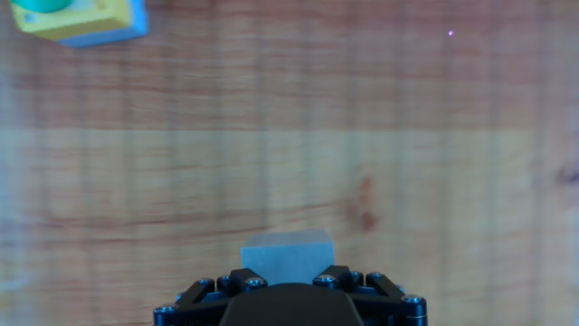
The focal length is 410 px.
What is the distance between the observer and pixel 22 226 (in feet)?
1.25

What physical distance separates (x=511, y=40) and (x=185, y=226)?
0.33 metres

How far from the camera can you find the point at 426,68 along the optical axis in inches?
13.92

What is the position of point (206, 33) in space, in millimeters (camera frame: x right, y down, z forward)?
(-75, -118, 358)

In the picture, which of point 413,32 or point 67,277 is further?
point 67,277

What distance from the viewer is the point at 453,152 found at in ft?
1.18

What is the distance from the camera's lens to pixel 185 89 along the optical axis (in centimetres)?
36.3

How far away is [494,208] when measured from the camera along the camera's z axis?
363 mm

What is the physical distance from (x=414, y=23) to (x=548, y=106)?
13.6 cm

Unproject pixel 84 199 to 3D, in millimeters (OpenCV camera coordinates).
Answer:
(-191, 28, 376)

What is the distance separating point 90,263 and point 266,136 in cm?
20.2

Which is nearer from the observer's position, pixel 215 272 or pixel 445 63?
pixel 445 63

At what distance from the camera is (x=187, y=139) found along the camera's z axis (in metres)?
0.37

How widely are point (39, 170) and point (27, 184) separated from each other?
17 mm

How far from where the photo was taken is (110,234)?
378 mm

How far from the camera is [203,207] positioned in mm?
373

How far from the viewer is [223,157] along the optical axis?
1.205 ft

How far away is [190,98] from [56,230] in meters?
0.18

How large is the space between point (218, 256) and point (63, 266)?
0.15 metres

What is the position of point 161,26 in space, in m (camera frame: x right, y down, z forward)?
(-0.115, -0.124, 0.359)
